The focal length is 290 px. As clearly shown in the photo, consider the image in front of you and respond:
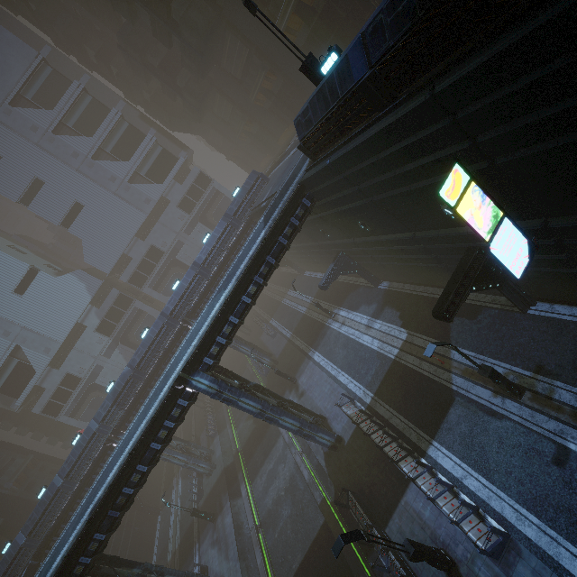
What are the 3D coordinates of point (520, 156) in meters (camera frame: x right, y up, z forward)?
(6.28, 3.57, 7.81)

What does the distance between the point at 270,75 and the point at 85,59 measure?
3831 centimetres

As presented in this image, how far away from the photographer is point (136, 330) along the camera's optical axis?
169ft

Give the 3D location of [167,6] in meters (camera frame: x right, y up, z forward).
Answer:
(-11.47, 26.66, 27.30)

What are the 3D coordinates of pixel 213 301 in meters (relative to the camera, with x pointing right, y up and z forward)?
(-4.71, -0.82, 18.06)

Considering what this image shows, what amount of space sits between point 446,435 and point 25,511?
5989 cm

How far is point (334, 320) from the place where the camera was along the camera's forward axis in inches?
1137

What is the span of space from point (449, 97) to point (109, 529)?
2422cm

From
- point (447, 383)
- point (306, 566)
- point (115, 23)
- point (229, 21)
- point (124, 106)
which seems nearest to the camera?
point (447, 383)

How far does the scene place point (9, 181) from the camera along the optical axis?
4362cm

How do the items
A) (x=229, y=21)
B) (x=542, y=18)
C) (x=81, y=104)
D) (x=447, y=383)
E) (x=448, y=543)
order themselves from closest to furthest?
(x=542, y=18), (x=448, y=543), (x=447, y=383), (x=229, y=21), (x=81, y=104)

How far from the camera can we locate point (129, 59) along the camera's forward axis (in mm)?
39156

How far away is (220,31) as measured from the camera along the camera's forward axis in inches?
1180

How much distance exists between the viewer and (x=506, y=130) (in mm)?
7398

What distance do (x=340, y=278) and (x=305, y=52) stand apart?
2187 centimetres

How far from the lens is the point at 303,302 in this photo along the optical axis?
37.2 m

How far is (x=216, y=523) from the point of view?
26.8 metres

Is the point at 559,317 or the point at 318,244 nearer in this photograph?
the point at 559,317

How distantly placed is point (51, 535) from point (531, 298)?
4408cm

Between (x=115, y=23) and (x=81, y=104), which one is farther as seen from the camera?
(x=81, y=104)

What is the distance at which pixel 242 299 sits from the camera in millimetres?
16453

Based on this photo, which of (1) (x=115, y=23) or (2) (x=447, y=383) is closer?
(2) (x=447, y=383)

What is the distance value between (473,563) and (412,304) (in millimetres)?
13906
